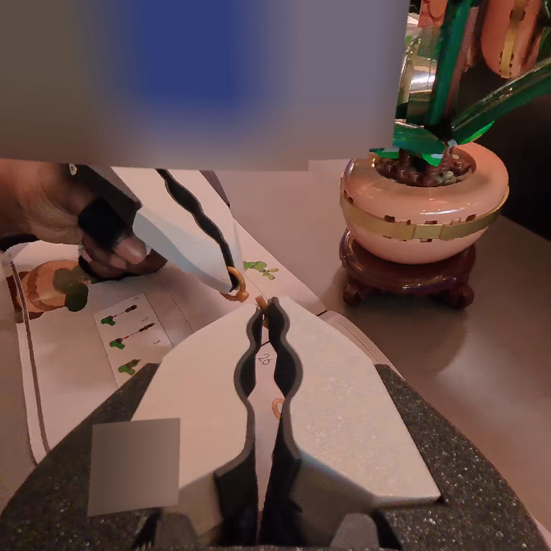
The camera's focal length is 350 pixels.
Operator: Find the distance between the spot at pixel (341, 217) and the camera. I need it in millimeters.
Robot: about 295 mm
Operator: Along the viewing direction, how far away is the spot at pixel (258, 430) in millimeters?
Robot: about 164 mm
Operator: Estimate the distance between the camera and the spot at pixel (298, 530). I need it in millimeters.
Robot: about 129 mm
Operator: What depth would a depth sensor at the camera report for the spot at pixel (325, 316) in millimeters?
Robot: about 215 mm
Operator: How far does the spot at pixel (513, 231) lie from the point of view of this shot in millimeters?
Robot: about 260 mm
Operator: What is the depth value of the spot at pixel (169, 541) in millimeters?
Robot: about 50 mm
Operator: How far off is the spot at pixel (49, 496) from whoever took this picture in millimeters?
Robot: about 56 mm
